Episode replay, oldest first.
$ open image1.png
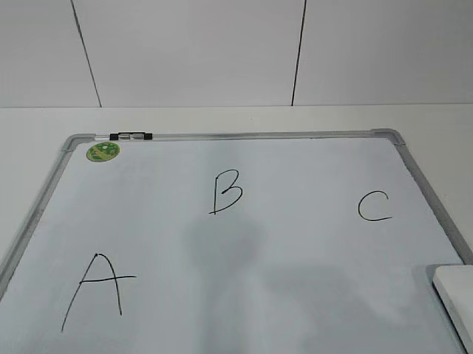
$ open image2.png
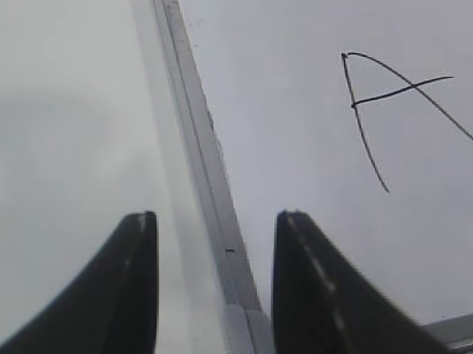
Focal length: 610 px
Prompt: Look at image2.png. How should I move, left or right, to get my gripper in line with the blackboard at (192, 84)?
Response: Left

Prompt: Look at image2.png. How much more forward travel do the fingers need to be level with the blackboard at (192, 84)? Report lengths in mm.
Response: Around 297 millimetres

